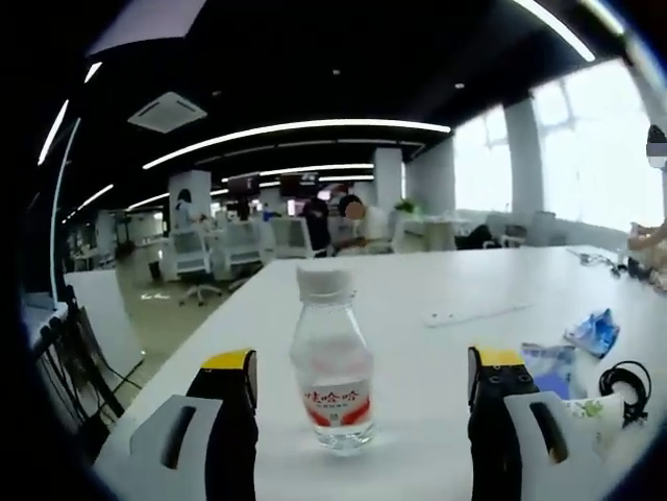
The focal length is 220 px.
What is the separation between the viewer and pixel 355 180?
5.66 m

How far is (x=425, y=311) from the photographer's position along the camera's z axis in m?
0.43

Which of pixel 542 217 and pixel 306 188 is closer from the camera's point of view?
pixel 542 217

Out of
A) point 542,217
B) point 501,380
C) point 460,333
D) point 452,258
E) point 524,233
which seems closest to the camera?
point 501,380

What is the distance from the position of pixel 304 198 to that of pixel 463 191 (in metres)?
3.06

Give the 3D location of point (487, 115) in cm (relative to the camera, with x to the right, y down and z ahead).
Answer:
(225.5, -243.0, 272.1)

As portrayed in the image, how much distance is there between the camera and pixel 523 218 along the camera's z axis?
2372mm

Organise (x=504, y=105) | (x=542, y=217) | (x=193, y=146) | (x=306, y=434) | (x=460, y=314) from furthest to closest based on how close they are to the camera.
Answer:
(x=193, y=146)
(x=504, y=105)
(x=542, y=217)
(x=460, y=314)
(x=306, y=434)

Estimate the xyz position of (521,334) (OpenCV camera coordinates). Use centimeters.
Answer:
(29.1, 13.5, 29.1)

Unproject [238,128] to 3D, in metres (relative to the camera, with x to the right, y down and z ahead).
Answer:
(-2.158, -2.349, 3.140)

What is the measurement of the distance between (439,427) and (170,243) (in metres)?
2.98

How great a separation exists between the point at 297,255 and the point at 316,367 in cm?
209.1

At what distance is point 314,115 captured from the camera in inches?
130.39

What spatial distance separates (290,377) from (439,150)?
18.541 ft

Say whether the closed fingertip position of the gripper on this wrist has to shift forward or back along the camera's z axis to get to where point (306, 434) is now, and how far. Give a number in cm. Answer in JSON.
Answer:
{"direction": "forward", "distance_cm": 4.1}

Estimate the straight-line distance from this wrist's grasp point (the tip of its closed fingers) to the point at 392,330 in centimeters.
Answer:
26.3

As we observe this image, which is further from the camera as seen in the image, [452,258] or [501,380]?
[452,258]

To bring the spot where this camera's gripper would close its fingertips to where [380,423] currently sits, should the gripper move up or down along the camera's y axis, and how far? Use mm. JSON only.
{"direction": "down", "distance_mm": 120}

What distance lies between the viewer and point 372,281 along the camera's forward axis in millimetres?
628

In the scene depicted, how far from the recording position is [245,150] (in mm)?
4450

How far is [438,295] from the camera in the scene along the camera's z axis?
498 millimetres

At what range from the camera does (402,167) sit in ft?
18.09

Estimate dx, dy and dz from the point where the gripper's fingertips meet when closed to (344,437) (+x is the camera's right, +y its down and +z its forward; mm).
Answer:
(-6, 91, 6)

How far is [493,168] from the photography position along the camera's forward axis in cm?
292.3

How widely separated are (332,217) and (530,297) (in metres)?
2.19

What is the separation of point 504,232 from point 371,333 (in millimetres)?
2763

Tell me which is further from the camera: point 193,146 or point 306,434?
point 193,146
